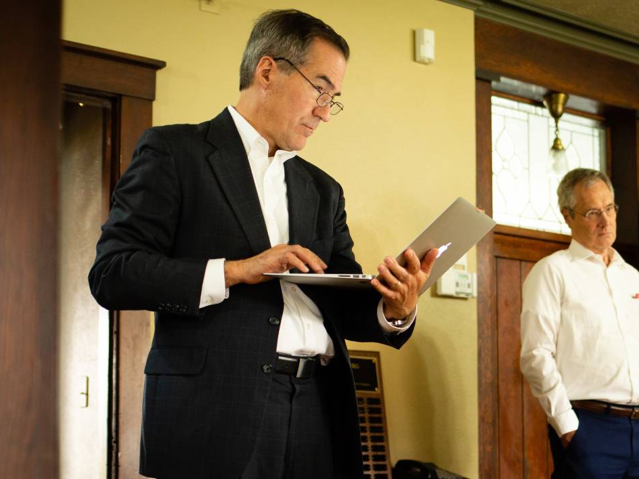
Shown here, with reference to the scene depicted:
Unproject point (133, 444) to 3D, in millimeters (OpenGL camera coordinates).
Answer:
(-591, -653, -2803)

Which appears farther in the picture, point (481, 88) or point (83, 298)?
point (481, 88)

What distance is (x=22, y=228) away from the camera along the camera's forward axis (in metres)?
0.71

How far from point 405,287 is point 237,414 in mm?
398

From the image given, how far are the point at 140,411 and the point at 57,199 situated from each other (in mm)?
2231

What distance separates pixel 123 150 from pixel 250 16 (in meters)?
0.73

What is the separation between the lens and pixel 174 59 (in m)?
3.06

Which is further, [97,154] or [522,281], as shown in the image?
[522,281]

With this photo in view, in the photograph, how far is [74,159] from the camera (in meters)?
3.24

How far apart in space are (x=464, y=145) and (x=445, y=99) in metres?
0.21

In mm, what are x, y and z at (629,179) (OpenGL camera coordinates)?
(1524, 295, -4313)

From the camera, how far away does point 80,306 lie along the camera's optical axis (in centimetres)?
320

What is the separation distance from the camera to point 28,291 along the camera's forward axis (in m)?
0.71

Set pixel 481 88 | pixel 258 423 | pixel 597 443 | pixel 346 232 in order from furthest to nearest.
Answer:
pixel 481 88 > pixel 597 443 > pixel 346 232 > pixel 258 423

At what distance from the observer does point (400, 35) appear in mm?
3663

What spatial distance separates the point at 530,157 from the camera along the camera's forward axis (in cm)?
418

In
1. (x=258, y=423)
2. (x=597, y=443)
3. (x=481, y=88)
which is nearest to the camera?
(x=258, y=423)

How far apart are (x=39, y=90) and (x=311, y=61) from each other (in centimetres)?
123

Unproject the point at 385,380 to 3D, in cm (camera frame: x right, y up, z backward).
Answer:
(25, -54, -337)

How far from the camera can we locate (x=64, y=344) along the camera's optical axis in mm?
3005

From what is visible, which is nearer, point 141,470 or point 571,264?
point 141,470

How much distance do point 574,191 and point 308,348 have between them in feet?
6.30

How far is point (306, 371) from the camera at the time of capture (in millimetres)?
1707
